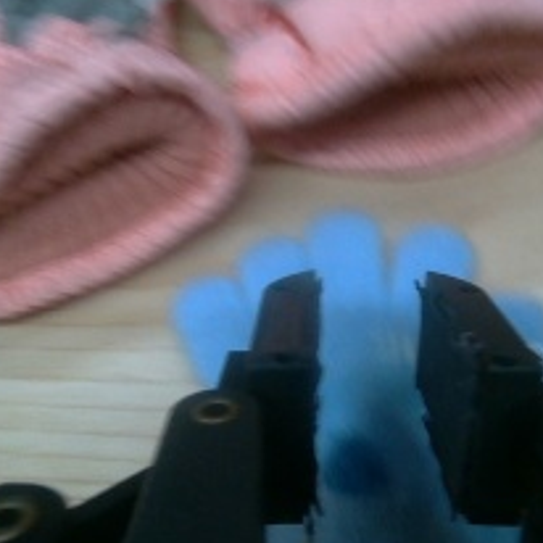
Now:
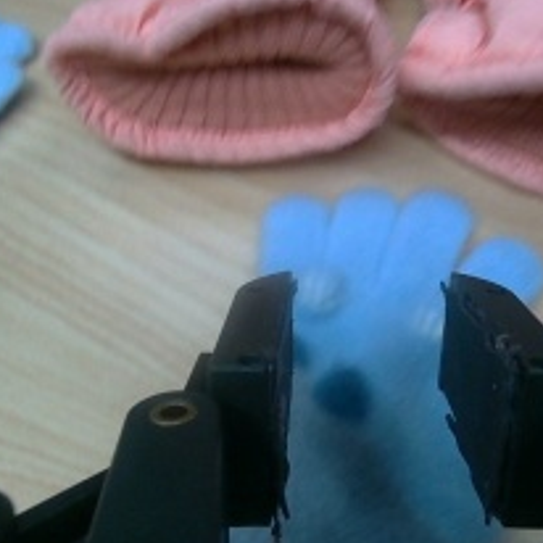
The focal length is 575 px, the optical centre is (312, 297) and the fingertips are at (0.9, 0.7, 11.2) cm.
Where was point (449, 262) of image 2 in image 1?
[378, 274]
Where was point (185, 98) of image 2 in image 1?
[31, 236]
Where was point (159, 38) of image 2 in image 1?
out of view
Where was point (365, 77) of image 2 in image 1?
[206, 135]
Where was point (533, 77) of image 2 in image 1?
[376, 70]
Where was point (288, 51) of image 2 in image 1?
[118, 143]
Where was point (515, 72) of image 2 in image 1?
[356, 72]
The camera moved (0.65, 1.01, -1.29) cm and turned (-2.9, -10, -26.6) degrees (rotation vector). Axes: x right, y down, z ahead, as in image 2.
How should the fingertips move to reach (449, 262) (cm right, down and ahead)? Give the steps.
Match in image 1: (378, 274)
Lens distortion: small
With the camera's turn undone = (378, 274) rotated by (2.9, 10, 26.6) degrees = (490, 301)
Shift in x = 490 - 449 = 41 px
Pixels from centre = 490 - 312 = 178 px
Depth = (focal length * move right - pixels from centre * move ahead) / shift = (575 * 0.65 - 178 * (-1.29)) / 41 = (373.75 - (-229.62)) / 41 = 603.37 / 41 = 14.7 cm
Right of the camera = (x - centre x) * depth / focal length = (449 - 312) * 14.7 / 575 = 3.5 cm
Down from the camera = (y - centre y) * depth / focal length = (262 - 297) * 14.7 / 575 = -0.9 cm
From the fingertips = (right, down, depth) - fingertips = (3.5, -0.9, 14.7) - (0.9, 0.7, 11.2) = (2.6, -1.6, 3.5) cm
Would the fingertips close on that exact spot? no
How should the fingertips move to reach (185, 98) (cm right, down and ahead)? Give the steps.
Match in image 1: (31, 236)
Lens distortion: small
With the camera's turn undone = (31, 236) rotated by (2.9, 10, 26.6) degrees = (200, 120)
Shift in y = 120 - 98 = 22 px
Pixels from centre = 120 - 297 = -177 px
Depth = (focal length * move down - pixels from centre * move ahead) / shift = (575 * 1.01 - (-177) * (-1.29)) / 22 = (580.75 - 228.33) / 22 = 352.42 / 22 = 16.0 cm
Right of the camera = (x - centre x) * depth / focal length = (185 - 312) * 16.0 / 575 = -3.5 cm
Down from the camera = (y - centre y) * depth / focal length = (98 - 297) * 16.0 / 575 = -5.5 cm
From the fingertips = (right, down, depth) - fingertips = (-3.5, -5.5, 16.0) - (0.9, 0.7, 11.2) = (-4.4, -6.2, 4.8) cm
Would the fingertips close on that exact spot? no
